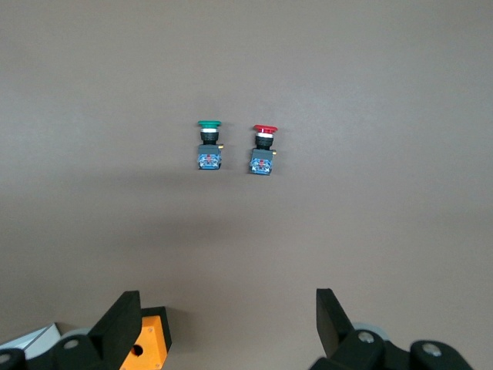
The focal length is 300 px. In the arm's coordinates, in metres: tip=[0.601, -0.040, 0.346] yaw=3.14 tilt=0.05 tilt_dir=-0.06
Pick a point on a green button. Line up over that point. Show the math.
Green button: pixel (209, 144)
Where the gripper would land: (251, 197)
Gap right in the image ≈ -0.065 m
Gap up in the image ≈ 0.092 m
Image right, in the arm's axes = (cos(yaw), sin(yaw)) = (cos(3.14), sin(3.14)) = (-1.000, 0.002)
Image up, in the arm's axes = (-sin(yaw), cos(yaw)) = (-0.002, -1.000)
Move = gap right · image right + gap up · image up = -0.065 · (-1.000, 0.002) + 0.092 · (-0.002, -1.000) = (0.065, -0.092) m
New position = tip + move = (0.601, -0.040) + (0.065, -0.092) = (0.666, -0.132) m
Distance to move = √(0.065² + (-0.092)²) = 0.113 m
Lined up already (within 0.02 m)? 0.113 ≥ 0.02, so no
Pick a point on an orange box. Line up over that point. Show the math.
Orange box: pixel (145, 347)
Where the gripper would land: (251, 197)
Gap right in the image ≈ -0.174 m
Gap up in the image ≈ -0.237 m
Image right, in the arm's axes = (cos(yaw), sin(yaw)) = (cos(3.14), sin(3.14)) = (-1.000, 0.002)
Image up, in the arm's axes = (-sin(yaw), cos(yaw)) = (-0.002, -1.000)
Move = gap right · image right + gap up · image up = -0.174 · (-1.000, 0.002) + (-0.237) · (-0.002, -1.000) = (0.174, 0.237) m
New position = tip + move = (0.601, -0.040) + (0.174, 0.237) = (0.775, 0.197) m
Distance to move = √(0.174² + 0.237²) = 0.294 m
Lined up already (within 0.02 m)? 0.294 ≥ 0.02, so no
